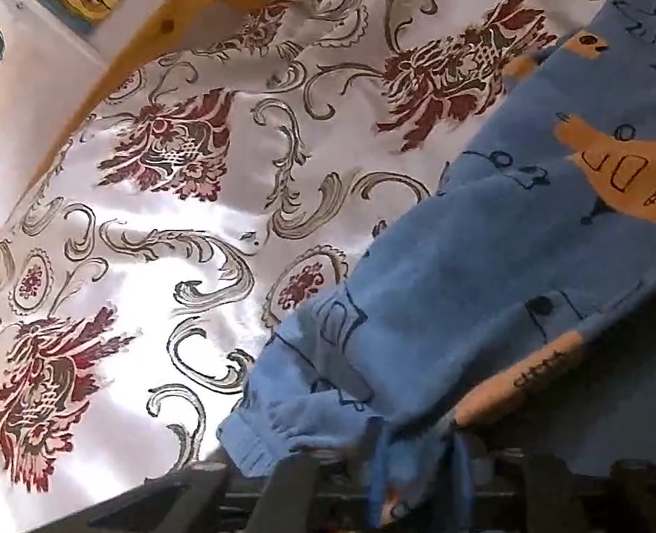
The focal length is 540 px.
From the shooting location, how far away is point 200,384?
27.4 cm

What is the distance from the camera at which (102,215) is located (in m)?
0.453

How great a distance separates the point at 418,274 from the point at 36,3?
77.9 cm

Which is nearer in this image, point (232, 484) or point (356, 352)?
point (232, 484)

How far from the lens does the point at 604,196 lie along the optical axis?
0.589 ft

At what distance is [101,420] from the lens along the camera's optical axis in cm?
25.8

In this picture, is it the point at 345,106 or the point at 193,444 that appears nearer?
the point at 193,444

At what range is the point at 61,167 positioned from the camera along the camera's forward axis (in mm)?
545

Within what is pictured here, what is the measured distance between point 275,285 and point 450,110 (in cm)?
16.0

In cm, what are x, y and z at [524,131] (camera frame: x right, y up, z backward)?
(8.2, 5.9, -21.4)

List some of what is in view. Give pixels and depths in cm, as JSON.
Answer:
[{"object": "white bedspread", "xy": [194, 233], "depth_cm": 40.9}]

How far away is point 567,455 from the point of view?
0.443 feet

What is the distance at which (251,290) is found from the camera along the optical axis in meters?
0.347

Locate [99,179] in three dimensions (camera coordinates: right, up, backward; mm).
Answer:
(-224, 85, -485)

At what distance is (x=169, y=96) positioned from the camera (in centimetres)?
56.4

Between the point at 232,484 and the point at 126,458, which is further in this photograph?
the point at 126,458

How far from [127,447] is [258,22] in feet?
1.878

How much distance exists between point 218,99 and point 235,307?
26.3 cm
